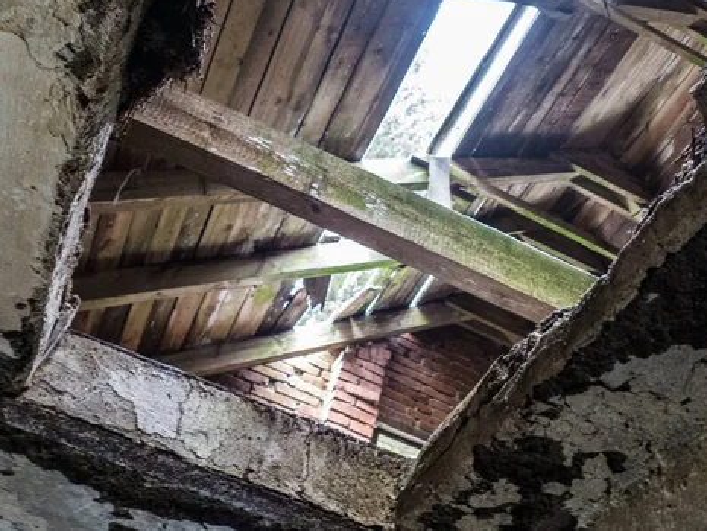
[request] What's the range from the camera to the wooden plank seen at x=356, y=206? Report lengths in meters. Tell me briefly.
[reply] Estimated at 4.58 metres.
